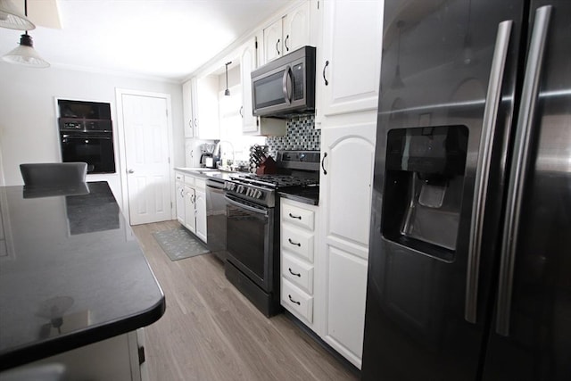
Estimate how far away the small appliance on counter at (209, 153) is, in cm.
446.5
